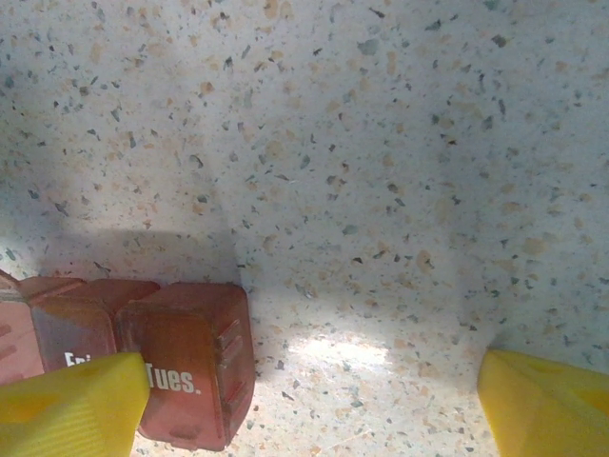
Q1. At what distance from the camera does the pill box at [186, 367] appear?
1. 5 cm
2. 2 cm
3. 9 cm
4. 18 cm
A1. 3

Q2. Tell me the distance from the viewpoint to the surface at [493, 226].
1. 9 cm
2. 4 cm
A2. 1

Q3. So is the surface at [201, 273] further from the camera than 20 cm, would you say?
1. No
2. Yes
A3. 1

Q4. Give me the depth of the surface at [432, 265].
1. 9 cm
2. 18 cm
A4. 1

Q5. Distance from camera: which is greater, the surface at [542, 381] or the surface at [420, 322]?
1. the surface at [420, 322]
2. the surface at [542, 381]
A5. 1

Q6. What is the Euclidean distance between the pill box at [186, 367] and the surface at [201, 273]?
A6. 3 cm

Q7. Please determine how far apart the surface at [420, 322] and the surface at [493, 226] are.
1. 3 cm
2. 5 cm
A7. 1

